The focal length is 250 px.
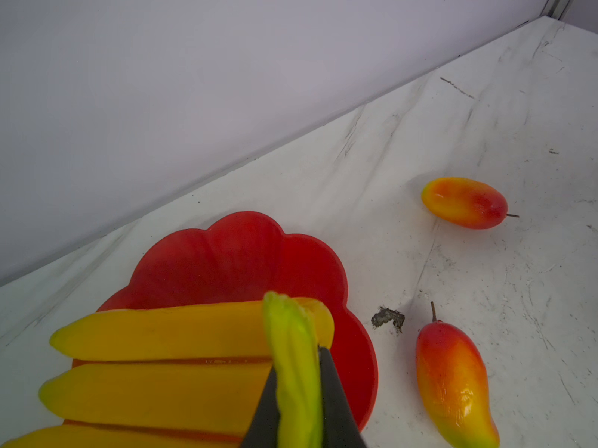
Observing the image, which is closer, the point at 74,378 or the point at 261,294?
the point at 74,378

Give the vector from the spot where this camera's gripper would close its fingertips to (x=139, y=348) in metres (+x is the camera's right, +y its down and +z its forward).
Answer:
(-0.103, 0.024, 0.069)

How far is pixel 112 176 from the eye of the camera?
343 millimetres

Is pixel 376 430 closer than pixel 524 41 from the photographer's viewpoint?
Yes

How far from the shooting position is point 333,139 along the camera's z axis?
1.259 feet

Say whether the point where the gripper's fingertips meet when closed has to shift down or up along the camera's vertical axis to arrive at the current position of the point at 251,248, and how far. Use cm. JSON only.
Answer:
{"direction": "up", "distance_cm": 2.5}

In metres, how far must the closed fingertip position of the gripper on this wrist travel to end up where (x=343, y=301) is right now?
0.123

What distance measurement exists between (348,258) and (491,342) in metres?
0.146

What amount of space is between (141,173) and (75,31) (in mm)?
158

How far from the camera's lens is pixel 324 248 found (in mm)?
237

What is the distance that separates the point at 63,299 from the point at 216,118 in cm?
28.5

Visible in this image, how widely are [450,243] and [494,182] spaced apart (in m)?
0.106

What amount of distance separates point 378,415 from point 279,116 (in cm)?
37.3

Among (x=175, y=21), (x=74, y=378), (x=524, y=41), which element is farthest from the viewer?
(x=524, y=41)

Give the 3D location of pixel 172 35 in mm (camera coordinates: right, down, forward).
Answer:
(-136, -189, 271)

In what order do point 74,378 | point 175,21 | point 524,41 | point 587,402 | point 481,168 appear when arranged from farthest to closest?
point 524,41 → point 481,168 → point 175,21 → point 587,402 → point 74,378

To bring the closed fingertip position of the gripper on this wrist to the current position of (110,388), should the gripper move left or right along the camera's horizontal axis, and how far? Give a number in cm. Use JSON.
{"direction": "left", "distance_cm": 11.4}

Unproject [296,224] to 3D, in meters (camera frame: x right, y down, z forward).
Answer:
(-0.003, 0.000, 0.318)

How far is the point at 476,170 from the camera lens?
316 mm

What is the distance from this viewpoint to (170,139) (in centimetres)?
34.6

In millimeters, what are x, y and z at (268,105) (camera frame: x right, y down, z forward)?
(-44, -167, 377)

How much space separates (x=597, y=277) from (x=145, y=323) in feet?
1.295

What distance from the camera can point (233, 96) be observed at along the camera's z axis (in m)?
0.344

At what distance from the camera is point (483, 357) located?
0.219 m

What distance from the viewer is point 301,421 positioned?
62 mm

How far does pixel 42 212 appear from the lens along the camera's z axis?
334mm

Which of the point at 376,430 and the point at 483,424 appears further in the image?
the point at 376,430
